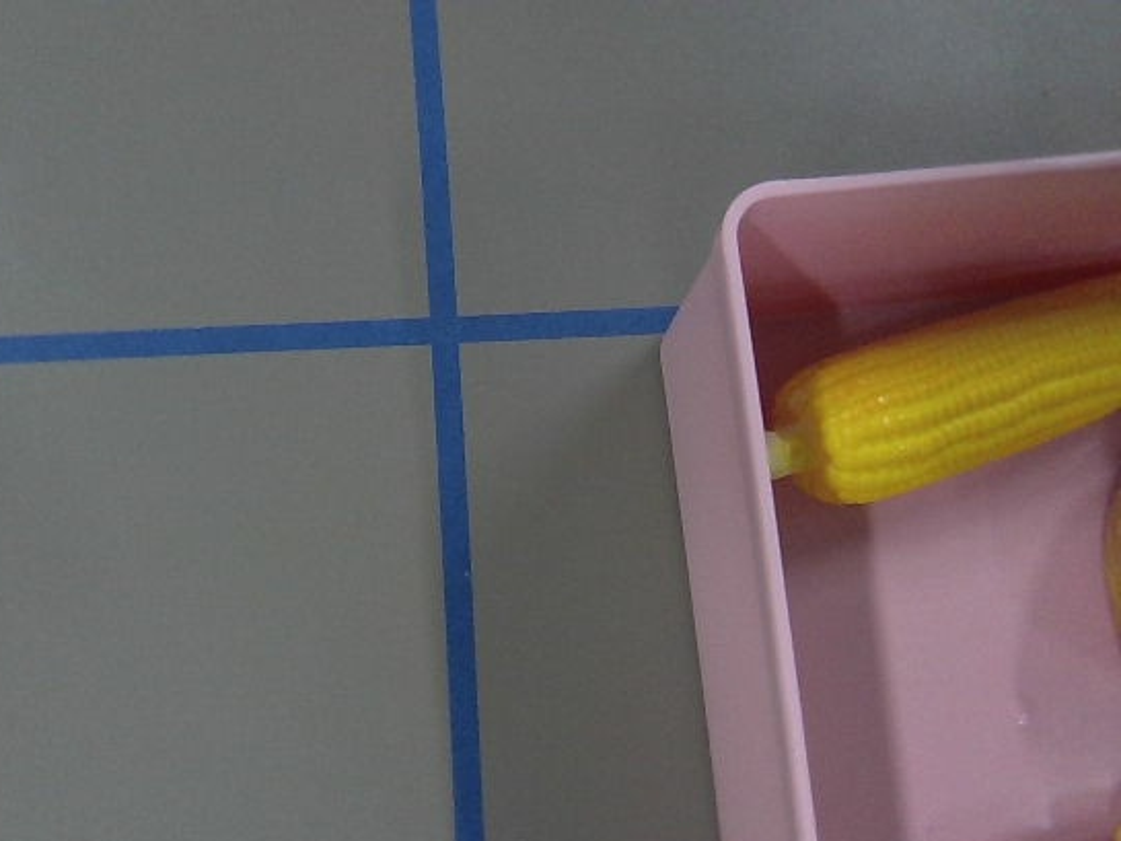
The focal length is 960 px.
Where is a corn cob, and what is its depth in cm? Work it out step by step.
Pixel: (922, 406)
Opposite edges: (930, 326), (976, 466)
Size in the image = √((976 - 930)² + (466 - 326)²) = 147 px
True size ≈ 4.9 cm
Depth = focal length × true size / size in the image = 960 × 4.9 / 147 = 32.0 cm
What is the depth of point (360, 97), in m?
0.355
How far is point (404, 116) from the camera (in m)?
0.355
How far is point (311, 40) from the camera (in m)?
0.356
